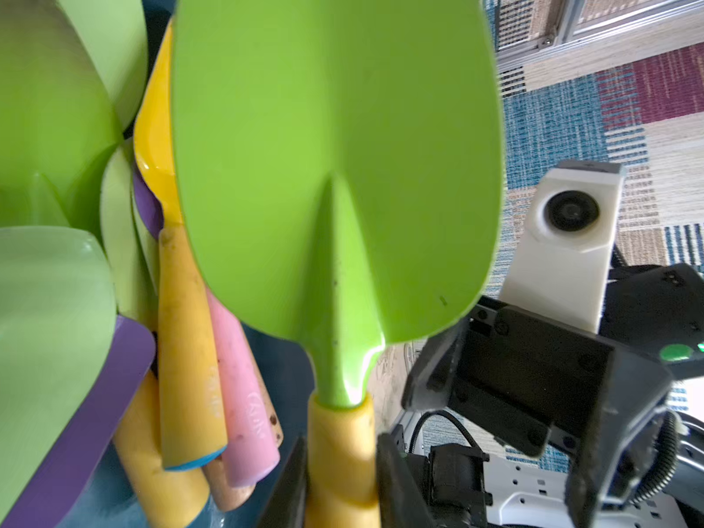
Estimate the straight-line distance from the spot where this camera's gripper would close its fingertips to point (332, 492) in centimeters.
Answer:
2.5

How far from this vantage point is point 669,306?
0.605ft

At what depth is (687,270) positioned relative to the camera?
18.8cm

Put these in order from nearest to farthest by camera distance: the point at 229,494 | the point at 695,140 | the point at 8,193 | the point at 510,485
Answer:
the point at 8,193 < the point at 229,494 < the point at 510,485 < the point at 695,140

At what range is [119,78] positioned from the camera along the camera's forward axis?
0.130 m

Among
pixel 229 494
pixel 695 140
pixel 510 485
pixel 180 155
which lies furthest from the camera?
pixel 695 140

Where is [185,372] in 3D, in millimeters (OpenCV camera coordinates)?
(-73, 44, 130)

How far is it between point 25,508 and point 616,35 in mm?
973

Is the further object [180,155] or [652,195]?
[652,195]

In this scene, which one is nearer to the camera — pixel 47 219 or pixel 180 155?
pixel 180 155

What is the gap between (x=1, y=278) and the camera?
0.277ft

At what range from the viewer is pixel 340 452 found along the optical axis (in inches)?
2.81

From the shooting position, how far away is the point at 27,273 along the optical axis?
90 mm

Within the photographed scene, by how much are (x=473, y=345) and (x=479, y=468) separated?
0.312 m

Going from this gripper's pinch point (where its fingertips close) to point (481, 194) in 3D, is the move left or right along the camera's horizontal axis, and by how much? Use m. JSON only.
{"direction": "right", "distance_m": 0.025}

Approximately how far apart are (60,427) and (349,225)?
0.452ft

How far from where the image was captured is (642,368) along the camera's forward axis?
12.7cm

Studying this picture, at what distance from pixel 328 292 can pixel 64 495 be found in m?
0.141

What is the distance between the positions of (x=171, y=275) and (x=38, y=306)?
4.8 centimetres

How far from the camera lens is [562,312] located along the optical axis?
0.161 metres

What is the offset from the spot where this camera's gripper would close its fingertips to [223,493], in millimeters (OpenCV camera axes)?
(-63, 60, 53)

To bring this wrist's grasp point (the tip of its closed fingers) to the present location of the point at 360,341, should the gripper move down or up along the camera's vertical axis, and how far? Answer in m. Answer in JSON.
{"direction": "up", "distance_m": 0.031}

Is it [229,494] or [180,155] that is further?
[229,494]

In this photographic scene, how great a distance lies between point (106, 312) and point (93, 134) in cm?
7.1

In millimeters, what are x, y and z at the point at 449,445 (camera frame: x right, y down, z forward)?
(136, 238, 421)

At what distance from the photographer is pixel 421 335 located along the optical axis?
0.231ft

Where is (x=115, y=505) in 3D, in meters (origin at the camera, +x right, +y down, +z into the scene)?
(-0.110, 0.105, 0.138)
